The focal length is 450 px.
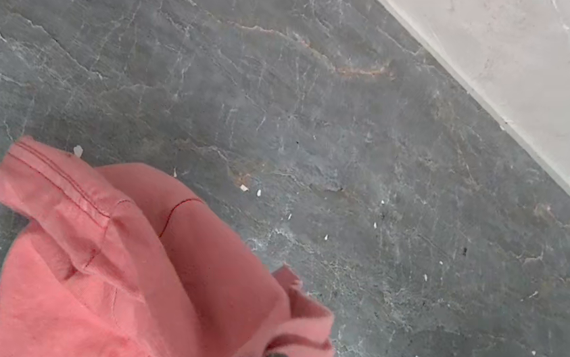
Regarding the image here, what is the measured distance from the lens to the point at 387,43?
1.625 ft

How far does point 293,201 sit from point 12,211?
0.212 m

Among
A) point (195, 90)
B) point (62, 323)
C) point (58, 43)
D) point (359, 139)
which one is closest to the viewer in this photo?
point (62, 323)

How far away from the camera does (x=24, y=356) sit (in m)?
0.246

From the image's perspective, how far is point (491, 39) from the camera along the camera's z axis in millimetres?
522

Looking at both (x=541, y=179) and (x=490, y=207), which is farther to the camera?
(x=541, y=179)

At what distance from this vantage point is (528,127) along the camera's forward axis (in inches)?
23.61

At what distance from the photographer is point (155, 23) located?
1.178 ft

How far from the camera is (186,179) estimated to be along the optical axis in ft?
1.145

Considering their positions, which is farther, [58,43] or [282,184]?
[282,184]

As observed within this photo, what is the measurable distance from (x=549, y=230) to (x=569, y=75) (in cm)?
17.5

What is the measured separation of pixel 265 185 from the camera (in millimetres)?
384

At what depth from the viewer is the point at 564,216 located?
59.7cm

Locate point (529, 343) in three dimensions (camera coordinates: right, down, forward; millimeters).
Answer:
(256, 159, 513)

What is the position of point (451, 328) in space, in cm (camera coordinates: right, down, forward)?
(15.7, 13.1, 46.0)

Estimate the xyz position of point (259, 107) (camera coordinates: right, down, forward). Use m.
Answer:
(-0.024, -0.060, 0.395)

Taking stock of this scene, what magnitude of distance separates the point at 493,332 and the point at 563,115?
0.853ft

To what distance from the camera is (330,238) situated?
0.406 m

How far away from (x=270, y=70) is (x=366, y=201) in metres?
0.146

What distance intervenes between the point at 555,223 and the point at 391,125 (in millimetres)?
268

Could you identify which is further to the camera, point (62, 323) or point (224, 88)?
point (224, 88)

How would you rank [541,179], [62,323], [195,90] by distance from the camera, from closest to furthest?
1. [62,323]
2. [195,90]
3. [541,179]

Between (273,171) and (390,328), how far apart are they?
0.168 meters
